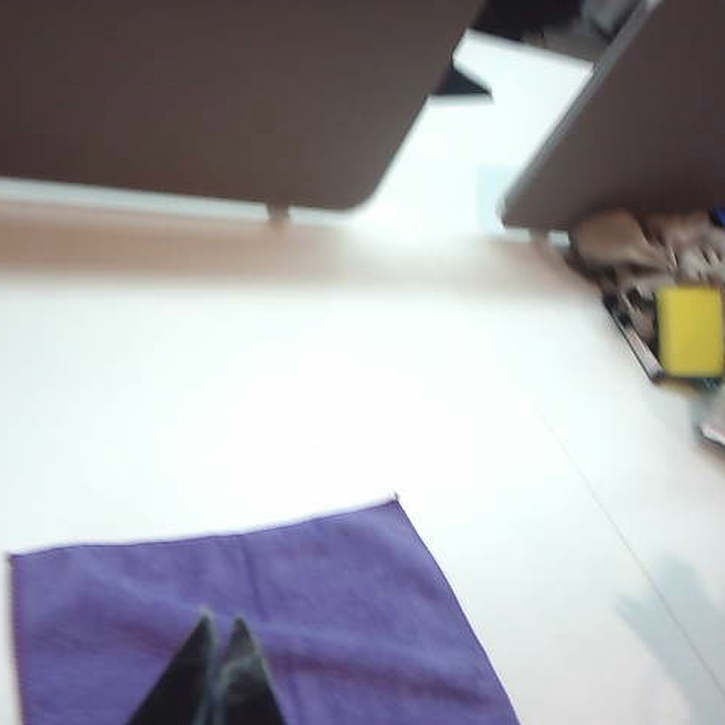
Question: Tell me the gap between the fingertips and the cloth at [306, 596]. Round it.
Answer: I'd put it at 38 cm.

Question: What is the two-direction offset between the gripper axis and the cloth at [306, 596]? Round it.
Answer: You'd move 2 cm right and 28 cm down.

